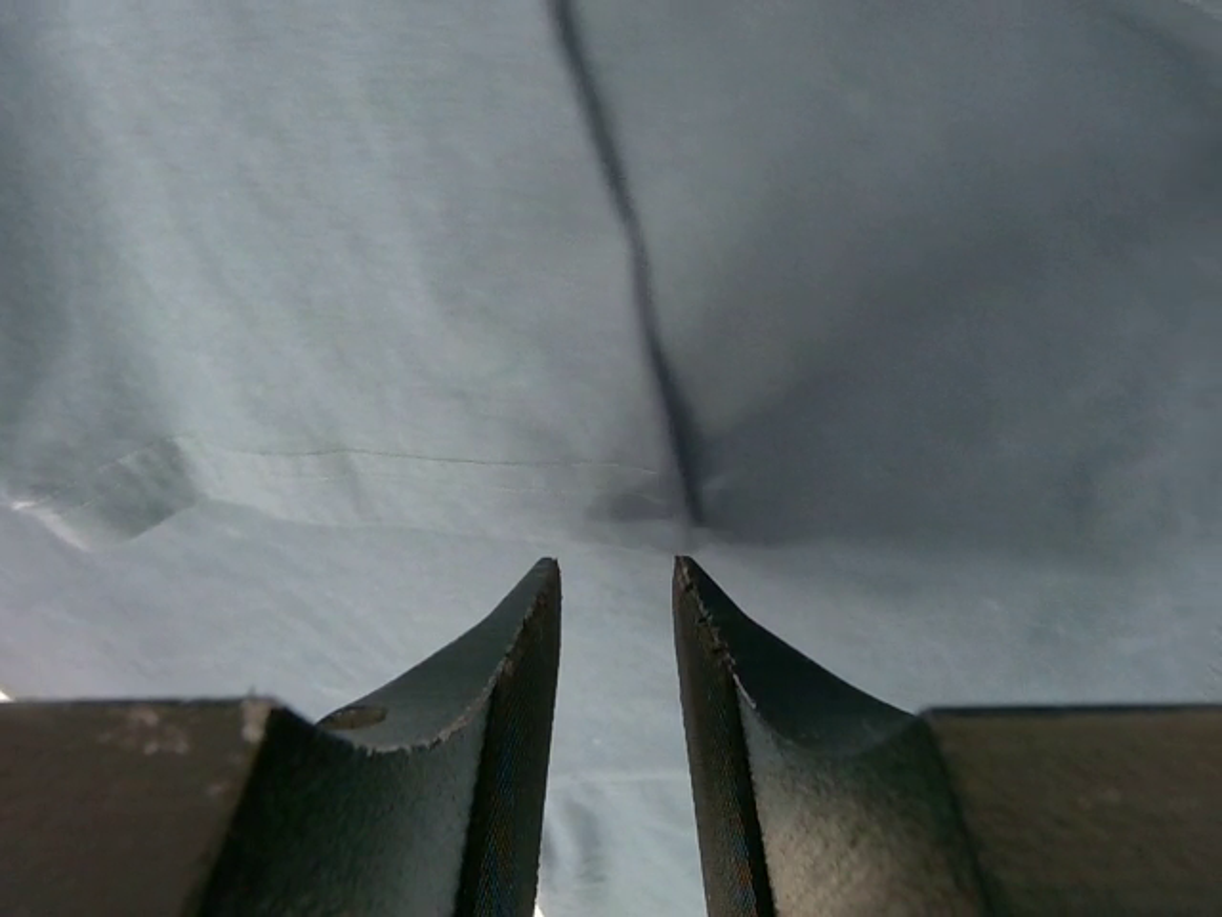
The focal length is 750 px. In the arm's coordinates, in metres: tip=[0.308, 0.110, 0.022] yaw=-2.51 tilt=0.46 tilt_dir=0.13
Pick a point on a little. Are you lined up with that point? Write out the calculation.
Little: at (615, 568)
Spot straight below the gripper: (639, 529)
Error right in the picture ≈ -0.006 m
Error up in the picture ≈ -0.014 m
Picture right, in the arm's axes = (cos(yaw), sin(yaw)) = (cos(-2.51), sin(-2.51)) = (-0.807, -0.590)
Picture up, in the arm's axes = (-sin(yaw), cos(yaw)) = (0.590, -0.807)
Move = error right × picture right + error up × picture up = -0.006 × (-0.807, -0.590) + (-0.014) × (0.590, -0.807) = (-0.003, 0.015) m
New position = tip + move = (0.308, 0.110) + (-0.003, 0.015) = (0.305, 0.125) m
Distance to move = √((-0.003)² + 0.015²) = 0.015 m
Lined up (within 0.02 m)? 0.015 < 0.02, so yes
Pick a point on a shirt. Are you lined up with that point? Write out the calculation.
Shirt: at (631, 287)
Spot straight below the gripper: (639, 529)
Error right in the picture ≈ -0.001 m
Error up in the picture ≈ 0.054 m
Picture right, in the arm's axes = (cos(yaw), sin(yaw)) = (cos(-2.51), sin(-2.51)) = (-0.807, -0.590)
Picture up, in the arm's axes = (-sin(yaw), cos(yaw)) = (0.590, -0.807)
Move = error right × picture right + error up × picture up = -0.001 × (-0.807, -0.590) + 0.054 × (0.590, -0.807) = (0.033, -0.043) m
New position = tip + move = (0.308, 0.110) + (0.033, -0.043) = (0.341, 0.067) m
Distance to move = √(0.033² + (-0.043)²) = 0.054 m
Lined up (within 0.02 m)? 0.054 ≥ 0.02, so no
